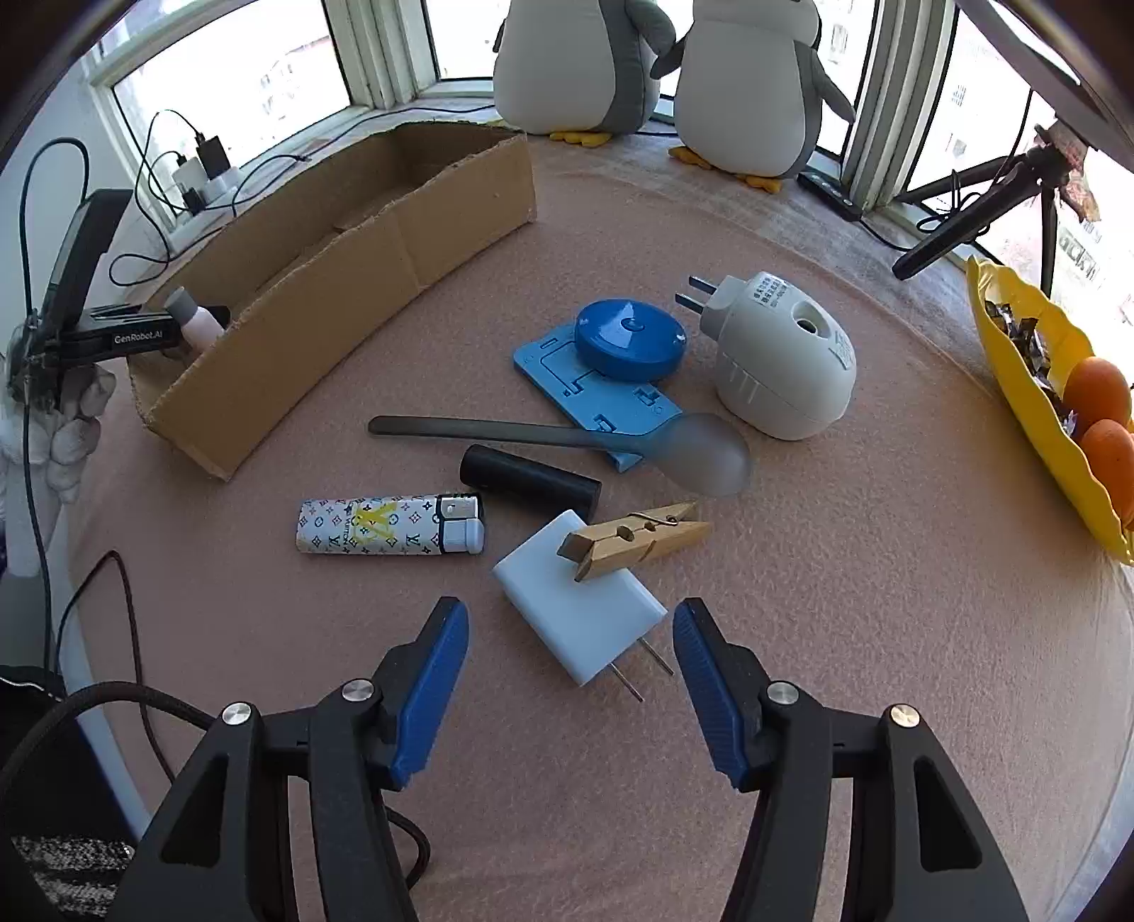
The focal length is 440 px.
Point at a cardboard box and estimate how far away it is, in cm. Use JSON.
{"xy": [340, 247], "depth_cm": 15.6}
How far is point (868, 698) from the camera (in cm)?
12.6
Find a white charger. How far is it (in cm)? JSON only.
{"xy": [785, 369], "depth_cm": 14.3}
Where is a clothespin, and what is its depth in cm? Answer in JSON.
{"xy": [631, 539], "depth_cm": 13.0}
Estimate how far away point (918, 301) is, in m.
0.218
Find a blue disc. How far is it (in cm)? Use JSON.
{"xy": [628, 340], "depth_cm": 17.6}
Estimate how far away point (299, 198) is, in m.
0.233
